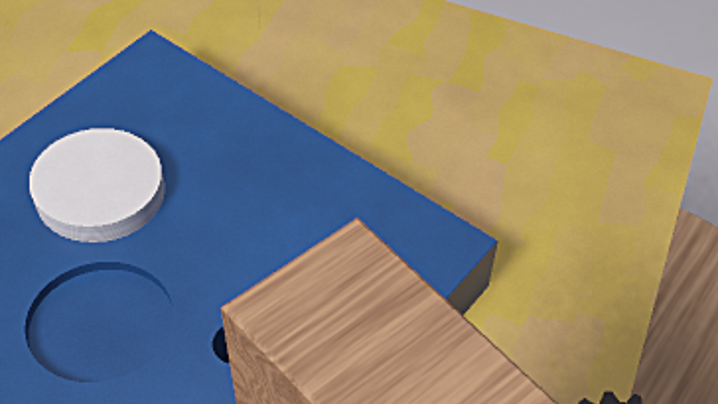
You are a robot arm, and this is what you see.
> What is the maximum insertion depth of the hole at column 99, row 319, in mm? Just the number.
5
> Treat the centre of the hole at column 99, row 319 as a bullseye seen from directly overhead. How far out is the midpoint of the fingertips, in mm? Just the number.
190
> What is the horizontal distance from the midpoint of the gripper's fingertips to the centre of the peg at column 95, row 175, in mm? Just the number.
245
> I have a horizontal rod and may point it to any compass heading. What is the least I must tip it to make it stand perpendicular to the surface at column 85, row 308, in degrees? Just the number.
90
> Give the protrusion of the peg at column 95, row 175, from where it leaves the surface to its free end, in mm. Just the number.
9
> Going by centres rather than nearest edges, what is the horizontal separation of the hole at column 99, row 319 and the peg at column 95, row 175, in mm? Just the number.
58
